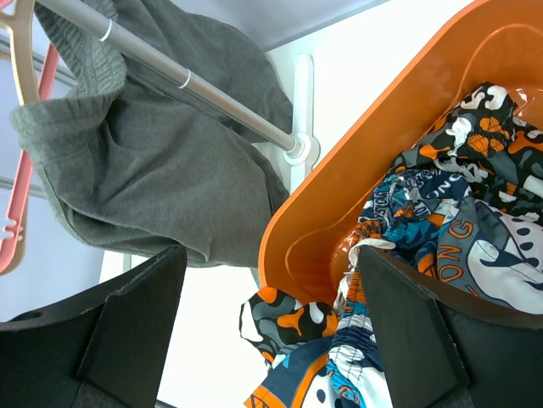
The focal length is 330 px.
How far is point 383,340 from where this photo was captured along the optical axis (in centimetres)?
11.8

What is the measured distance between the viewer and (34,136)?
0.27m

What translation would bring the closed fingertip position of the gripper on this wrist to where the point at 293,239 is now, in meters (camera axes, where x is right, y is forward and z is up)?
(0.025, 0.251, -0.019)

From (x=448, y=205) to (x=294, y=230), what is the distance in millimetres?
173

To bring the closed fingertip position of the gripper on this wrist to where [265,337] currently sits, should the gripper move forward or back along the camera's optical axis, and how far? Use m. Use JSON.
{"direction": "forward", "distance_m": 0.178}

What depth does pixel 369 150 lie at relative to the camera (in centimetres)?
36.8

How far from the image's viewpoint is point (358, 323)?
25.9cm

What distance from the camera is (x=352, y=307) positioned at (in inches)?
10.92

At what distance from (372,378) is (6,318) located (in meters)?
0.84

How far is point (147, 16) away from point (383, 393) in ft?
1.53

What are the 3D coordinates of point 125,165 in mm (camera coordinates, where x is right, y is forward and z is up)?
(-147, 324, 41)

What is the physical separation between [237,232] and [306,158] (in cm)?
18.4

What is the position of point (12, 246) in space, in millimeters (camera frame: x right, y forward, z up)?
(-305, 381, -46)

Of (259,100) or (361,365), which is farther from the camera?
(259,100)

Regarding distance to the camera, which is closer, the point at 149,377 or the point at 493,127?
the point at 149,377

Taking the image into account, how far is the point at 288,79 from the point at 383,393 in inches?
22.17

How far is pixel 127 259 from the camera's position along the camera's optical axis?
2.611 feet

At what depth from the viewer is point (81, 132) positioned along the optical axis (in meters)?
0.29

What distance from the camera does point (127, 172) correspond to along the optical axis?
1.059ft

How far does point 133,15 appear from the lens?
0.40 metres

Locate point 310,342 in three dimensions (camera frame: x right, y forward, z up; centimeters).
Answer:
(3.2, 29.6, -12.1)

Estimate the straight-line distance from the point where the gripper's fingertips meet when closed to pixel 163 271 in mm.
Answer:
49

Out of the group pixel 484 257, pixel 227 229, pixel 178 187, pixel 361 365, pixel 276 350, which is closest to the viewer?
pixel 361 365

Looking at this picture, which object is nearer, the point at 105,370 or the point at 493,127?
the point at 105,370

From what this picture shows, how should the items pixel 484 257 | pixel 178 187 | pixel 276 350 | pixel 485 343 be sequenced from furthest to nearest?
pixel 178 187, pixel 276 350, pixel 484 257, pixel 485 343

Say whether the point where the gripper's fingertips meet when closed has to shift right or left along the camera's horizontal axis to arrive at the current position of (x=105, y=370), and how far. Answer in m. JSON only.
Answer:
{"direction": "left", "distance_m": 0.039}

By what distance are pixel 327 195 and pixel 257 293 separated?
13.7 centimetres
